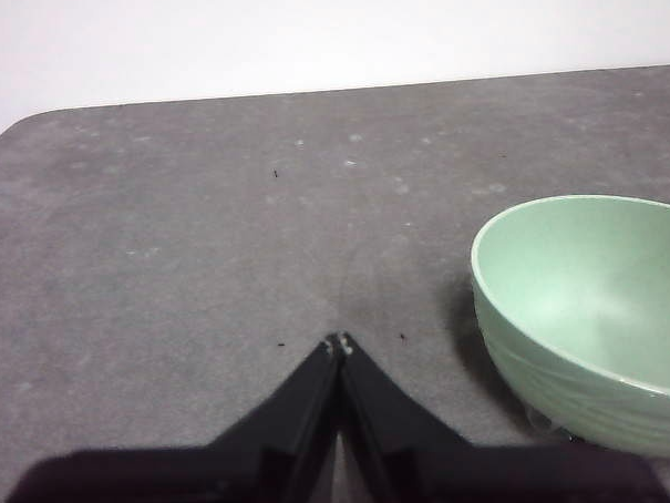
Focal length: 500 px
- Which is at a greater distance from the camera, pixel 527,440 or pixel 224,319? Tell me briefly.
- Of pixel 527,440 and pixel 224,319, the more distant from the viewpoint is pixel 224,319.
- Would you say pixel 545,389 is behind pixel 57,257, depth-wise, from the camera's view?
- no
- Find out if pixel 555,359 is farther than 40 centimetres from the camera
- no
- Find the real distance, not the image one, between pixel 57,257 and pixel 527,440. (Unit: centimeters) Tell me briefly.
- The direct distance between pixel 57,257 and pixel 527,440 works out to 36.7 centimetres.
- Tell which is farther away: pixel 178,294 or pixel 137,154. Tell me briefly.
- Checking pixel 178,294 against pixel 137,154, the farther from the camera turns out to be pixel 137,154.
